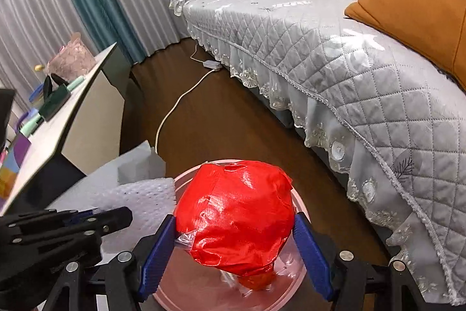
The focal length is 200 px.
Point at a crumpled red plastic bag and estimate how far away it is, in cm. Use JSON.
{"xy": [235, 214], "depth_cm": 10.0}
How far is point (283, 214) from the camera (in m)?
0.10
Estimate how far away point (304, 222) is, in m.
0.10
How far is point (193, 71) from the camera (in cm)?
114.1
